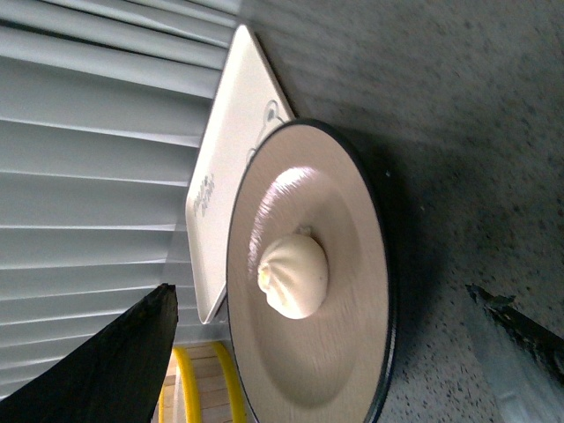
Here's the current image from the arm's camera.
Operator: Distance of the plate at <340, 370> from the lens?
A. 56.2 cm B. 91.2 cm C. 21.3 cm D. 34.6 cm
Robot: C.
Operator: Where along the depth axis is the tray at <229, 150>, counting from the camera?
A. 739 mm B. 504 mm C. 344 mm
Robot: B.
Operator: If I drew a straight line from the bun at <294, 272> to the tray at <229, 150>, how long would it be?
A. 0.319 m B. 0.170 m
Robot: A.
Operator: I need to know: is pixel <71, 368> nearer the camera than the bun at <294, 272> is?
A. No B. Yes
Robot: B.
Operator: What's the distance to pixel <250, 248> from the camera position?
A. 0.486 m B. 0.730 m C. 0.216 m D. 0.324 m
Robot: D.
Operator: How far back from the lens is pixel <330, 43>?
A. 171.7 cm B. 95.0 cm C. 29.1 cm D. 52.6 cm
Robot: C.
